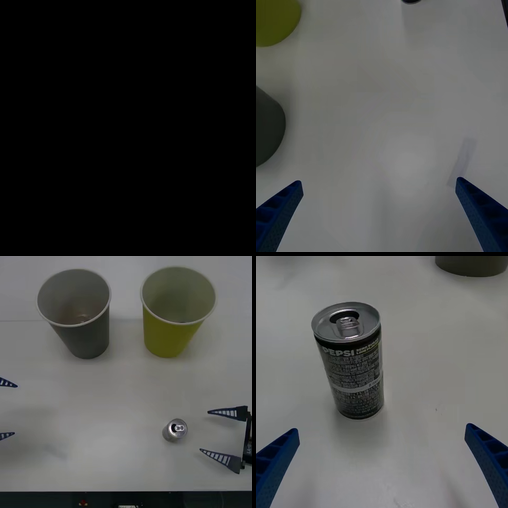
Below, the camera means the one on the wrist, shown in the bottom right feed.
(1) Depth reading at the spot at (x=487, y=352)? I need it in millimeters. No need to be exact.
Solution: 291 millimetres
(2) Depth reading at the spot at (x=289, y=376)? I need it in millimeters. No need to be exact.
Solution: 258 millimetres
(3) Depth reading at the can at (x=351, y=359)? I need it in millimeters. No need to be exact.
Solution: 163 millimetres
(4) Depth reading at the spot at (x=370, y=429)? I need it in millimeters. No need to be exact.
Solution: 213 millimetres
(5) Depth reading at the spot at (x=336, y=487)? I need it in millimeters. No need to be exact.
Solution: 178 millimetres
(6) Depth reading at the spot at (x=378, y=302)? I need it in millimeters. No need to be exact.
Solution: 370 millimetres
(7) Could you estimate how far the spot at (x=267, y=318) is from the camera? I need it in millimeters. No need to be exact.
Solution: 341 millimetres
